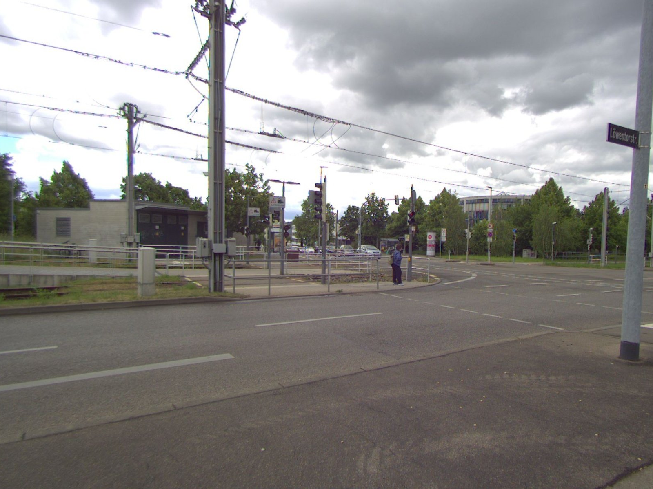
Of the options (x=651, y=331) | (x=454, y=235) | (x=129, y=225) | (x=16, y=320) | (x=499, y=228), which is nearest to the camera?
(x=651, y=331)

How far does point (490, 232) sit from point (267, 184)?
35.4 metres

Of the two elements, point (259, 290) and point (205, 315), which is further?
point (259, 290)

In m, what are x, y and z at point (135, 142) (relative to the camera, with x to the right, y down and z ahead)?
(-9.38, -4.82, 20.28)

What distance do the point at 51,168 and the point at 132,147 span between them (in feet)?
85.4

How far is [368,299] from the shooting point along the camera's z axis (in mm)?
10491

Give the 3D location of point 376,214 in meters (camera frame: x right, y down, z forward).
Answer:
(9.37, -5.42, 74.90)

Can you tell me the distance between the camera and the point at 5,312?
26.6 ft

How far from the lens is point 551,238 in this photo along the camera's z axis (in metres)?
52.9

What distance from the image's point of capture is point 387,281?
1503 centimetres

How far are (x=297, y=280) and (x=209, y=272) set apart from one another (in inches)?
190

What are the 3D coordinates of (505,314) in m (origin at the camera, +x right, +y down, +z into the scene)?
(3.90, 1.47, 8.59)

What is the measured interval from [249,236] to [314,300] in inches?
1294

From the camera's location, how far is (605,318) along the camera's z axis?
842 cm

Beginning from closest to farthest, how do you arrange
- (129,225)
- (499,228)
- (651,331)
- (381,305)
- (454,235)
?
(651,331)
(381,305)
(129,225)
(499,228)
(454,235)

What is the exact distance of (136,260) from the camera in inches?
410

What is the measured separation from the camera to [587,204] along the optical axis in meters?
66.1

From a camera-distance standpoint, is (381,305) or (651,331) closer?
(651,331)

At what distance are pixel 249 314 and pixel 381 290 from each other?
17.9ft

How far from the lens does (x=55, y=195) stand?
35.5 m

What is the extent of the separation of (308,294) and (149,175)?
4674 centimetres

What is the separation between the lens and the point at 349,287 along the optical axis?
41.7ft

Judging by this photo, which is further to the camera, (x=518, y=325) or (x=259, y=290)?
(x=259, y=290)
